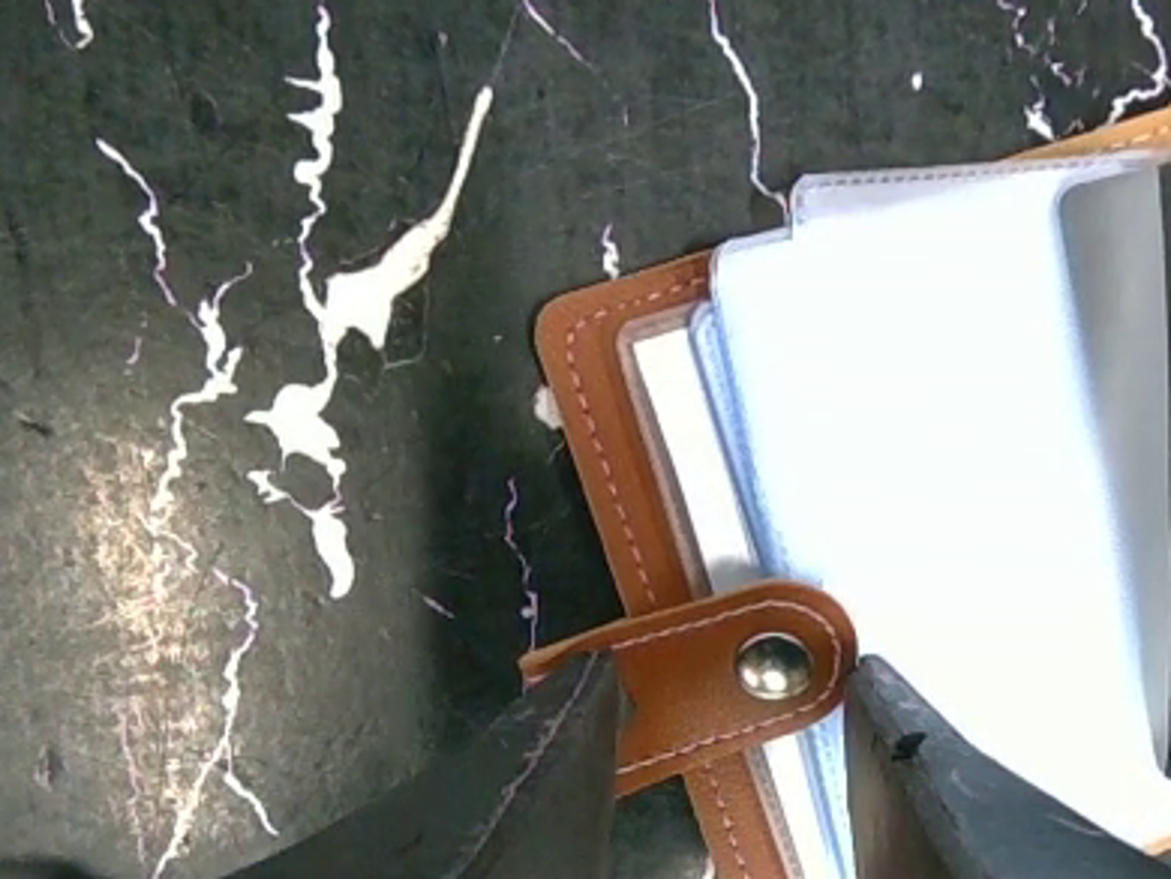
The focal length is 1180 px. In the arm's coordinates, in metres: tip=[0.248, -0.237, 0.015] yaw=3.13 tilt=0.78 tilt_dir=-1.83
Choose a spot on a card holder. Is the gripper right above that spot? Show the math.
Card holder: pixel (587, 331)
Where the gripper would land: (724, 681)
Error right in the picture ≈ -0.018 m
Error up in the picture ≈ 0.044 m
Picture right, in the arm's axes = (cos(yaw), sin(yaw)) = (cos(3.13), sin(3.13)) = (-1.000, 0.012)
Picture up, in the arm's axes = (-sin(yaw), cos(yaw)) = (-0.012, -1.000)
Move = error right · picture right + error up · picture up = -0.018 · (-1.000, 0.012) + 0.044 · (-0.012, -1.000) = (0.017, -0.044) m
Goal = tip + move = (0.248, -0.237) + (0.017, -0.044) = (0.265, -0.281) m
Distance to move = √(0.017² + (-0.044)²) = 0.047 m
Lined up (within 0.02 m)? 0.047 ≥ 0.02, so no
